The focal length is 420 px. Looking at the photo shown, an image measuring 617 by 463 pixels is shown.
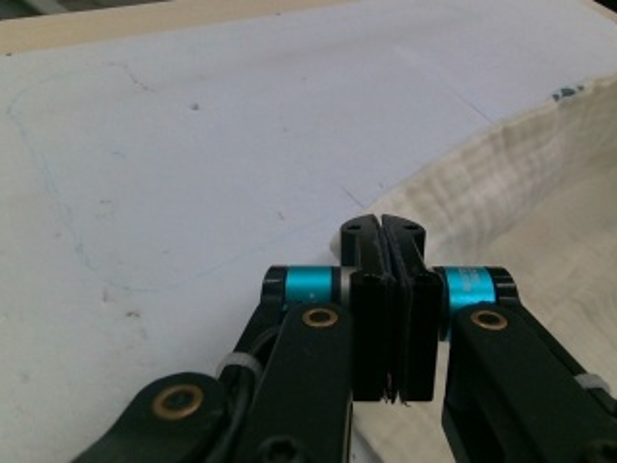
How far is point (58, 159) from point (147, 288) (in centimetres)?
9.7

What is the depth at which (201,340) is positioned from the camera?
178 millimetres

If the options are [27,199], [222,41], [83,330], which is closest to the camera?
[83,330]

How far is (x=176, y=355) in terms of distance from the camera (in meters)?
0.17

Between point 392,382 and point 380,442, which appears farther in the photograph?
point 380,442

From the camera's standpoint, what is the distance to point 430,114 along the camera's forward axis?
0.30m

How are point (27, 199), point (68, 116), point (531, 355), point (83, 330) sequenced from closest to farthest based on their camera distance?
point (531, 355) → point (83, 330) → point (27, 199) → point (68, 116)

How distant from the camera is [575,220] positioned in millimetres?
253

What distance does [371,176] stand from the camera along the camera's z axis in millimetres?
253

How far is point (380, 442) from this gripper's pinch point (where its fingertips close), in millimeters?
89

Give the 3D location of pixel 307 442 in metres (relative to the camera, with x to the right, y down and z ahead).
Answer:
(0.000, 0.024, 0.048)

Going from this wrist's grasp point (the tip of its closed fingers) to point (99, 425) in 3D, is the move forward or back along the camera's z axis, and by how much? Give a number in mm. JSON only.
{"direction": "forward", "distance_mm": 42}

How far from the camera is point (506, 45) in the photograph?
0.40m

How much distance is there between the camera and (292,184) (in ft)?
0.79

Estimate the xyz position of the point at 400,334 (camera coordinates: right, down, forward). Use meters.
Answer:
(0.018, 0.020, 0.079)

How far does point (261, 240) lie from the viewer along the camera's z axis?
0.21 m

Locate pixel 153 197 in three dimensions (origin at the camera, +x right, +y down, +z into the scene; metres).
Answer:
(-0.080, -0.017, 0.222)

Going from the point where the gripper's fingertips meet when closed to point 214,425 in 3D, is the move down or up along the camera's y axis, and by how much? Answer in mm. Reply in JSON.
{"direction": "down", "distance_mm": 16}

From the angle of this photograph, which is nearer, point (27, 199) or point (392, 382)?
point (392, 382)

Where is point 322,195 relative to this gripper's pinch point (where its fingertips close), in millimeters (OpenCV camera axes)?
(-9, -28, 125)

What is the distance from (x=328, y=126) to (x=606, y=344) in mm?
202

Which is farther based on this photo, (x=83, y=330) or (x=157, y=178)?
(x=157, y=178)

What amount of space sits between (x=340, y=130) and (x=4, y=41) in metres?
0.23

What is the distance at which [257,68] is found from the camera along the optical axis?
1.013 ft

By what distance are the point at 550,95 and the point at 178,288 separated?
1.121 feet

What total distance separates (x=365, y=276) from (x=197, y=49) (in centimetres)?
28.8

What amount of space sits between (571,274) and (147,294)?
22.1 cm
